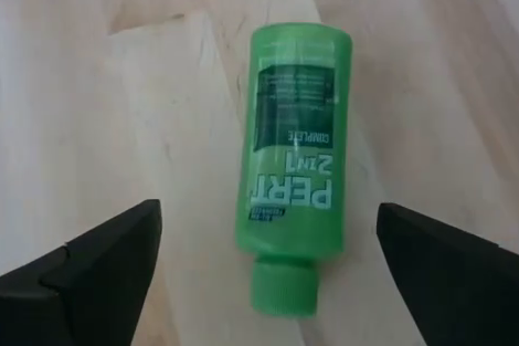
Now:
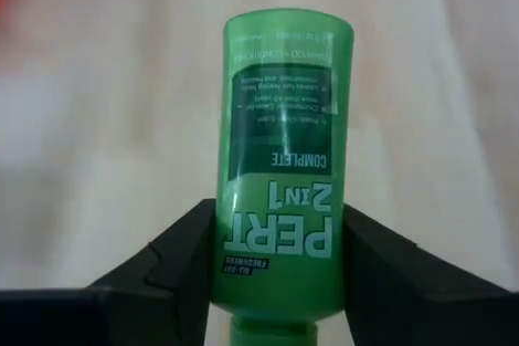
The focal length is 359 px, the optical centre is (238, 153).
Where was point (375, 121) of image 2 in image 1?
[225, 29]
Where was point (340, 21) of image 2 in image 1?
moved
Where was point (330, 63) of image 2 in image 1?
moved
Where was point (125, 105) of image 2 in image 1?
out of view
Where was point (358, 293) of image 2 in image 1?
on the gripper
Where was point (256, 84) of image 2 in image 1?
moved
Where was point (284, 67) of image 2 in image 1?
moved
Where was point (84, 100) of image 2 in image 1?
out of view
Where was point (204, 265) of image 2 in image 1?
on the gripper
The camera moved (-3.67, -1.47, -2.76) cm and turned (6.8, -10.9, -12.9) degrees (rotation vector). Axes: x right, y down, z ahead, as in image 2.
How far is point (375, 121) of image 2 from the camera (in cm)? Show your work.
Same point in image 1: (225, 29)
Lens distortion: small
Corrected for the turn = (225, 29) rotated by (-6.8, 10.9, 12.9) degrees = (316, 81)
Shift in x = 316 - 375 = -59 px
Pixels from centre = 316 - 238 = 78 px
Depth = (focal length * move right - pixels from centre * move ahead) / shift = (359 * (-3.67) - 78 * (-2.76)) / (-59) = (-1317.53 - (-215.28)) / (-59) = -1102.25 / (-59) = 18.7 cm
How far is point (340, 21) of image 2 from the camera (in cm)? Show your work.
Same point in image 1: it moved, so can't triangulate
Depth: about 9.4 cm
